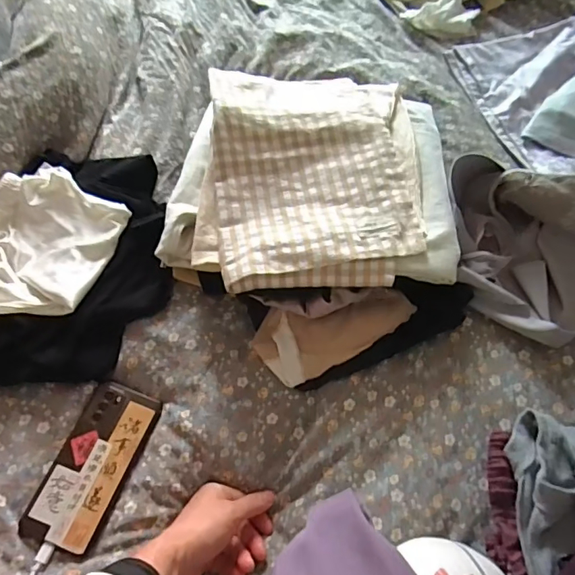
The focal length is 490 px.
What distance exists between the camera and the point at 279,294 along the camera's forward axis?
0.585m

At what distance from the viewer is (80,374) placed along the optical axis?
0.550m

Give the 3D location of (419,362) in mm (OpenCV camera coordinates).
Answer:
(148, 84, 552)

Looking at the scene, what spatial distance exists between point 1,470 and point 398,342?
439 millimetres

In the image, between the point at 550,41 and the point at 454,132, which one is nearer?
the point at 454,132

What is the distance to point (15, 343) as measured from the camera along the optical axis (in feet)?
1.746

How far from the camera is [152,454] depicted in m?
0.524

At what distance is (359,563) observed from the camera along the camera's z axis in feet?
1.206

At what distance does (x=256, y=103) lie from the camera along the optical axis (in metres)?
0.633

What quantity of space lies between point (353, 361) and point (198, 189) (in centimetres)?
28.4

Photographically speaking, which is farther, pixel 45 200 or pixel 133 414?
pixel 45 200

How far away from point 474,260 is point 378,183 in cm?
14.9

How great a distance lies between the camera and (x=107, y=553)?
0.480m

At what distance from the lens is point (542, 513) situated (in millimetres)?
431

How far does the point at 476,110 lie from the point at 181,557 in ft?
2.348

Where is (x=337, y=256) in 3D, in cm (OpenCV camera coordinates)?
(5.4, -3.3, 52.8)

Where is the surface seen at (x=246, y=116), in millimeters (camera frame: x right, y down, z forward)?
(-51, -212, 611)

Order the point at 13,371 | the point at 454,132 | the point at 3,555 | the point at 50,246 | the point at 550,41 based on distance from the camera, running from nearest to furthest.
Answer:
the point at 3,555 → the point at 13,371 → the point at 50,246 → the point at 454,132 → the point at 550,41

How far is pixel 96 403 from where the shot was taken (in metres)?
0.540

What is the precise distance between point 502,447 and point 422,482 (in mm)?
84

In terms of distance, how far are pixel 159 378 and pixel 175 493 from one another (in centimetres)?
12.3

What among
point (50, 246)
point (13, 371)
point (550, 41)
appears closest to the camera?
point (13, 371)

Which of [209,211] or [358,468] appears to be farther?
[209,211]
